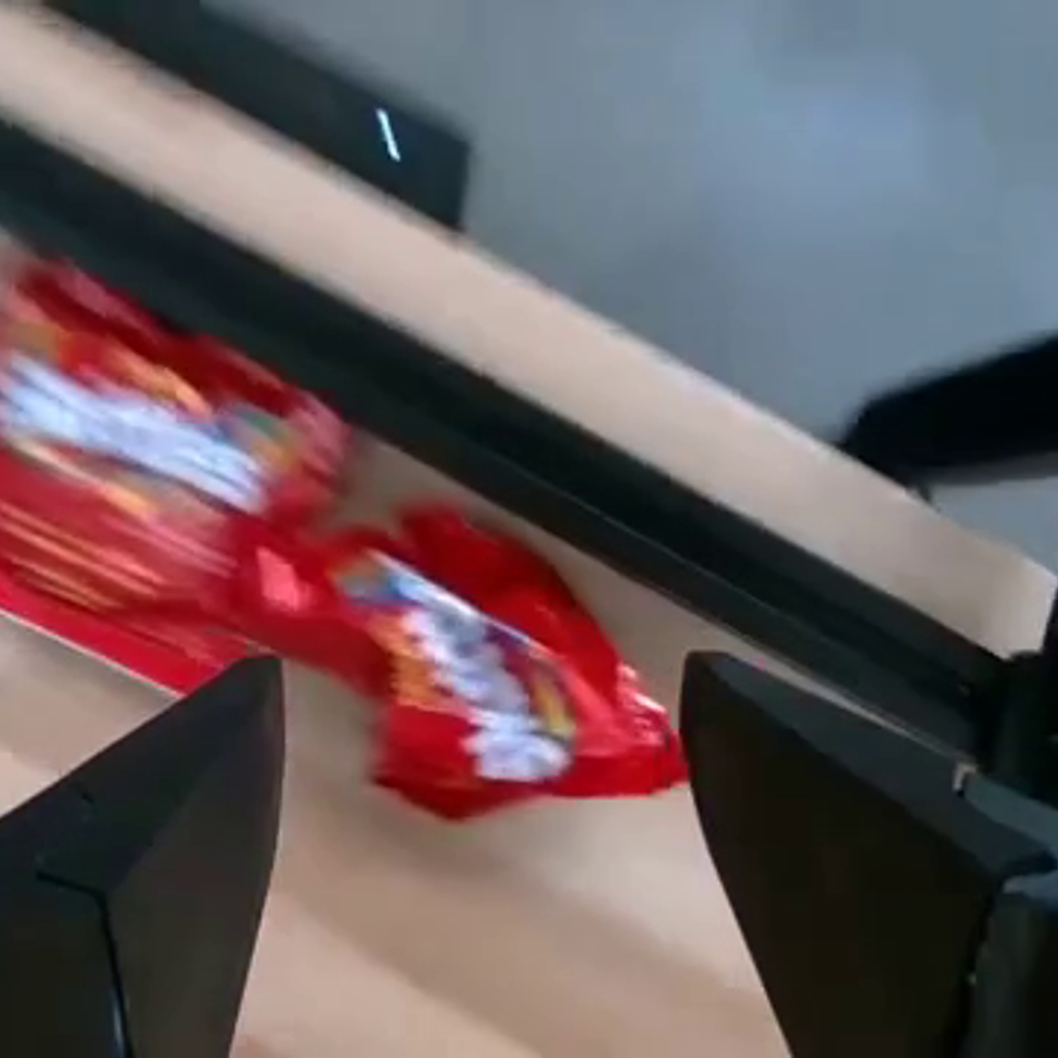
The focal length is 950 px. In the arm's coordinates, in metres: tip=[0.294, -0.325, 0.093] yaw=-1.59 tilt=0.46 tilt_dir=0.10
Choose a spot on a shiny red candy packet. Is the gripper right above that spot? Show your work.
Shiny red candy packet: at (430, 612)
Spot straight below the gripper: (484, 662)
Gap right in the picture ~ -0.010 m
Gap up in the picture ~ 0.009 m
Picture right, in the arm's axes = (cos(yaw), sin(yaw)) = (cos(-1.59), sin(-1.59)) = (-0.019, -1.000)
Picture up, in the arm's axes = (-sin(yaw), cos(yaw)) = (1.000, -0.019)
Move = gap right * picture right + gap up * picture up = -0.010 * (-0.019, -1.000) + 0.009 * (1.000, -0.019) = (0.009, 0.010) m
Target = tip + move = (0.294, -0.325) + (0.009, 0.010) = (0.303, -0.315) m
Distance to move = sqrt(0.009**2 + 0.010**2) = 0.013 m
Lined up (within 0.02 m)? 0.013 < 0.02, so yes
